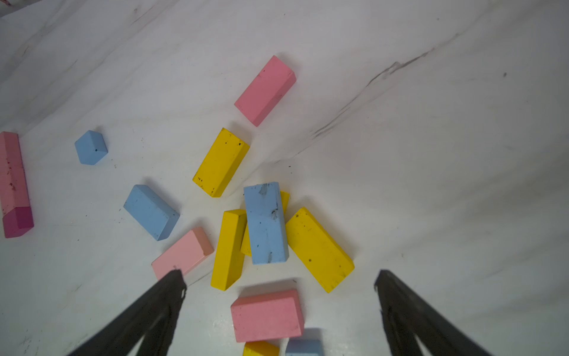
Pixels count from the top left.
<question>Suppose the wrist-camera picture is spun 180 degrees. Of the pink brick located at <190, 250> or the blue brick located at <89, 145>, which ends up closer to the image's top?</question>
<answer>The pink brick.</answer>
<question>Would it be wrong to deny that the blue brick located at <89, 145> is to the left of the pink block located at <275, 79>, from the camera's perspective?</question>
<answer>Yes.</answer>
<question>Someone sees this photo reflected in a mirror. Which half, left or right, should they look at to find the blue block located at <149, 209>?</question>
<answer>Right.</answer>
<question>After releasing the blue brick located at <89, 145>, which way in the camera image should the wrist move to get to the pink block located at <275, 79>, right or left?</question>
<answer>Right.</answer>
